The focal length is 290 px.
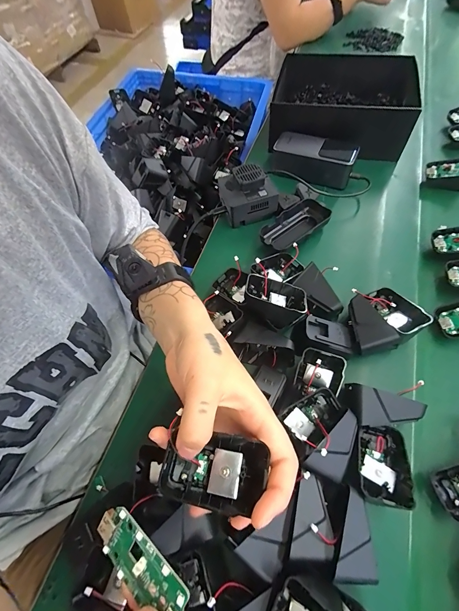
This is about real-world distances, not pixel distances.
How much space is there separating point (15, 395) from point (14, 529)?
0.239 m

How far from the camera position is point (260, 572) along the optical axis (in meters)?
0.223

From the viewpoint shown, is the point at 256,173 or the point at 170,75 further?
the point at 170,75

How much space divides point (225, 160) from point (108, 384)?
0.456 meters

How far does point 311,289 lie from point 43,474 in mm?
372

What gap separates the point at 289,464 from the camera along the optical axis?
0.608ft

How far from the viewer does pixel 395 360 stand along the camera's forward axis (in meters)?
0.349

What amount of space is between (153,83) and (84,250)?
82.3 cm

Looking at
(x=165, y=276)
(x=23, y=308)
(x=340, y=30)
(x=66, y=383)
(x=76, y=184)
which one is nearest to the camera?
(x=23, y=308)

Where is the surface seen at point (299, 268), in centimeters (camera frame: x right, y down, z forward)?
(9.3, -4.9, 39.0)

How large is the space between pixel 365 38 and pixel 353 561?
3.531 ft

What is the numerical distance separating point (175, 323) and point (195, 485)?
121 mm

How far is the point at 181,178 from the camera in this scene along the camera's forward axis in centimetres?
57.0

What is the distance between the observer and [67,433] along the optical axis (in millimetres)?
321

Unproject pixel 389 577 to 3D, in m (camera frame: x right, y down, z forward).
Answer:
(0.137, 0.234, 0.251)

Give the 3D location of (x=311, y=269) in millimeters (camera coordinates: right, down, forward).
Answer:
(101, -44, 358)

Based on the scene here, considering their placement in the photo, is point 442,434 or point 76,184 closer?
point 76,184

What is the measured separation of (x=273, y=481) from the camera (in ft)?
0.589

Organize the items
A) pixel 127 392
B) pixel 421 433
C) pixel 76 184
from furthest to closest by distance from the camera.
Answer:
pixel 127 392 > pixel 421 433 > pixel 76 184

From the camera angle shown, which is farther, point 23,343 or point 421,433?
point 421,433

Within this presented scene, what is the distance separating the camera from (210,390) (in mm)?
188

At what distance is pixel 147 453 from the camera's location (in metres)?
0.280

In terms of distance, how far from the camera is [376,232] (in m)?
0.437
